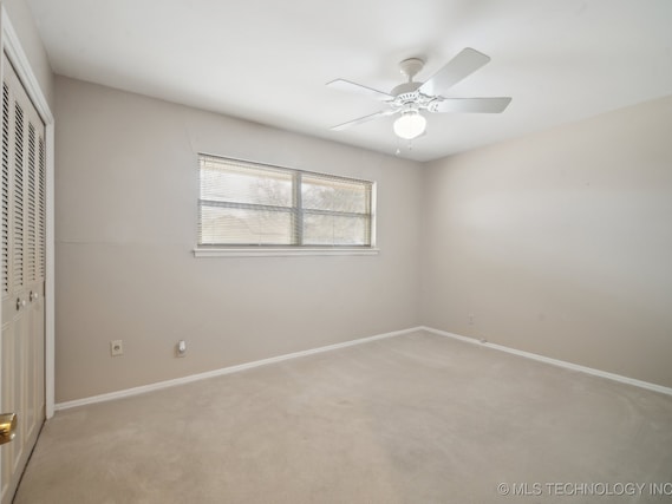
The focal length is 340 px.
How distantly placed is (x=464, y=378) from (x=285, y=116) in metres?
2.92

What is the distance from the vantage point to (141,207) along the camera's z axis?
2.70 metres

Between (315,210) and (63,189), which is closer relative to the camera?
(63,189)

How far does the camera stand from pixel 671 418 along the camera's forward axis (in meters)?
2.34

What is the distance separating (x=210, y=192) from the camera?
3106mm

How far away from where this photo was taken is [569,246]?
3.33 metres

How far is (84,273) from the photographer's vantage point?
2482 mm

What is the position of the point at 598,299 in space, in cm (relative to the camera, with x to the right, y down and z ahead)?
(244, 44, 315)

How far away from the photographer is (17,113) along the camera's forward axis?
62.5 inches

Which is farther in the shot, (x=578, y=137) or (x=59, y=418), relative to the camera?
(x=578, y=137)

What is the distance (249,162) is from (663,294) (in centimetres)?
380

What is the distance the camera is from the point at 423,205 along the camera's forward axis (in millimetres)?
4785

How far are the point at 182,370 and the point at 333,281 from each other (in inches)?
69.9

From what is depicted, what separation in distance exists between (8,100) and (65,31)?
0.83 meters

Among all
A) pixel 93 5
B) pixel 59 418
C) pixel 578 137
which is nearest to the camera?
pixel 93 5

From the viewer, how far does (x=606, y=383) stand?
9.67ft

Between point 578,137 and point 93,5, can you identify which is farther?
point 578,137

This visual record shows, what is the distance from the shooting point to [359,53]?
2.16 meters

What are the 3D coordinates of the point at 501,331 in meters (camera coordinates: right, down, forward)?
(1.90, 0.91, 3.88)

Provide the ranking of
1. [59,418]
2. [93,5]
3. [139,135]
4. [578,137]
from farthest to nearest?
[578,137] → [139,135] → [59,418] → [93,5]

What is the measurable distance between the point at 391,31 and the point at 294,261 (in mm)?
2276

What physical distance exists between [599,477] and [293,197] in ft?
10.4

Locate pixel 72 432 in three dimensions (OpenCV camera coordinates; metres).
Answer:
(-1.66, 1.14, 2.10)
